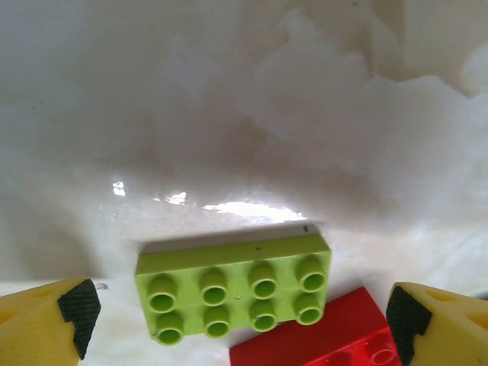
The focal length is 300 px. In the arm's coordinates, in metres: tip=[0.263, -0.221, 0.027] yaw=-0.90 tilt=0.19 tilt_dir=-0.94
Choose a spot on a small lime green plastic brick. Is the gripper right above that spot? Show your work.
Small lime green plastic brick: pixel (216, 290)
Going straight down, the gripper lands at: (238, 281)
Error right in the image ≈ -0.007 m
Error up in the image ≈ -0.003 m
Image right, in the arm's axes = (cos(yaw), sin(yaw)) = (cos(-0.90), sin(-0.90)) = (0.622, -0.783)
Image up, in the arm's axes = (-sin(yaw), cos(yaw)) = (0.783, 0.622)
Move = error right × image right + error up × image up = -0.007 × (0.622, -0.783) + (-0.003) × (0.783, 0.622) = (-0.007, 0.004) m
Goal = tip + move = (0.263, -0.221) + (-0.007, 0.004) = (0.256, -0.217) m
Distance to move = √((-0.007)² + 0.004²) = 0.008 m
Lined up (within 0.02 m)? 0.008 < 0.02, so yes
